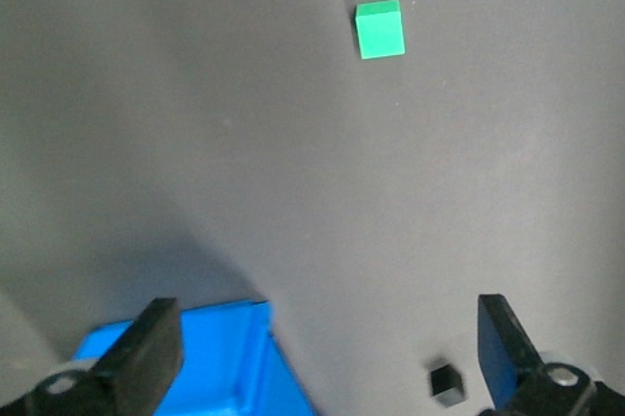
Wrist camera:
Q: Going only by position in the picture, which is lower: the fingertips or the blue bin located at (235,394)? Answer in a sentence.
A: In the picture, the blue bin located at (235,394) appears lower than the fingertips.
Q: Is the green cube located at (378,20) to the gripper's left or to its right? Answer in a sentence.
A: The side of the gripper that the green cube located at (378,20) is on is the right.
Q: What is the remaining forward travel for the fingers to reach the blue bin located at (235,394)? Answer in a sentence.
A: Measured along the approach axis, the fingertips are short of the blue bin located at (235,394) by 12 in.
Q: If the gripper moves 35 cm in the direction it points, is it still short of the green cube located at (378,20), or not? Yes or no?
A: No.
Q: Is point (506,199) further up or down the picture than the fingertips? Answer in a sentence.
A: In the picture, point (506,199) appears further up.
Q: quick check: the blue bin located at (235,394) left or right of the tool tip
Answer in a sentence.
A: For alignment with the blue bin located at (235,394), the direction of travel is left.
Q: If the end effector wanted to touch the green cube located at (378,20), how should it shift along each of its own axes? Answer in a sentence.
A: The fingertips will meet the green cube located at (378,20) after a gripper-frame move of 1 in to the right, 5 in up and 10 in forward.
